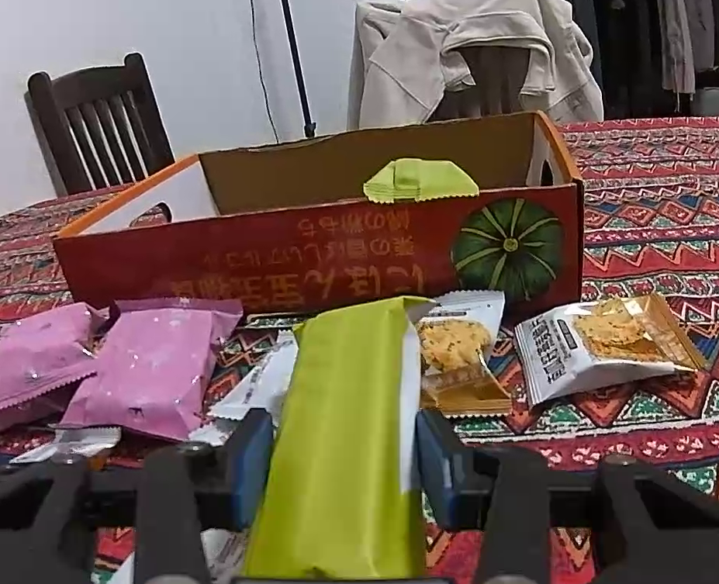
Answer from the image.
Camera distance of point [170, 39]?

1.374 m

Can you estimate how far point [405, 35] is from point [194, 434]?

1.142 m

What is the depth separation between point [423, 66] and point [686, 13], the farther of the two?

1.312 m

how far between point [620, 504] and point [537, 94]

1.209 m

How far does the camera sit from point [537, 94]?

1.140 m

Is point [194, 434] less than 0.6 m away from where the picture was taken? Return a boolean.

true

